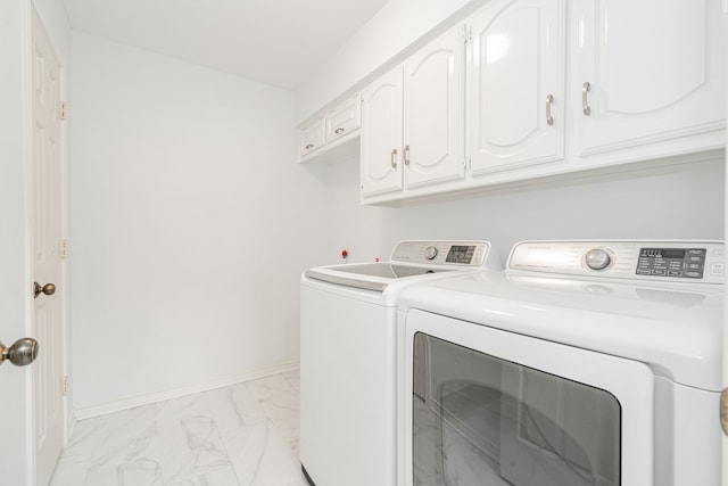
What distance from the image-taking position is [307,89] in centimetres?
270

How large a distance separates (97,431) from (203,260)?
4.02ft

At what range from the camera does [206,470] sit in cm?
166

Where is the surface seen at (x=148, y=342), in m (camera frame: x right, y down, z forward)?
(-1.57, 0.72, 2.34)

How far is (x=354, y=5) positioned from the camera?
72.8 inches

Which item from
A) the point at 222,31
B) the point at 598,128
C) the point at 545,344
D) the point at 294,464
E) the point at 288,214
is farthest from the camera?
the point at 288,214

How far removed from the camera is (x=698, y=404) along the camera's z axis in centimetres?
50

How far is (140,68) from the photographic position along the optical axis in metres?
2.28

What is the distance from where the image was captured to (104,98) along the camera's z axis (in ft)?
7.09

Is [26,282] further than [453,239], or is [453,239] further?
[453,239]

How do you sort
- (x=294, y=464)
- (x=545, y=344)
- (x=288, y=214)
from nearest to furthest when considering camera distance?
(x=545, y=344) < (x=294, y=464) < (x=288, y=214)

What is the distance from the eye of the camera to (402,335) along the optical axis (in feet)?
3.38

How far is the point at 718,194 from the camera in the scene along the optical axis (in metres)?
1.03

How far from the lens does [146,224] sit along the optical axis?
7.59 feet

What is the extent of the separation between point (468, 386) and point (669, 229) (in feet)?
3.07

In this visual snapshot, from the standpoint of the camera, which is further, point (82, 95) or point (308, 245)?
point (308, 245)

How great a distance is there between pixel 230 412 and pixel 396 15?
268 centimetres

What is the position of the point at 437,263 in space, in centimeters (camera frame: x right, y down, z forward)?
(38, 11, 168)

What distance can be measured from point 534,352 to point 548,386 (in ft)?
0.25

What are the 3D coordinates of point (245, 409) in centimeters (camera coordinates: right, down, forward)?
(-84, 117, 226)

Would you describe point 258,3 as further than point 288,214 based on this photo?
No

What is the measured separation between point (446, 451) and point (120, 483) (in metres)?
1.67

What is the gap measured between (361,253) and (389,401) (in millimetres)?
1639
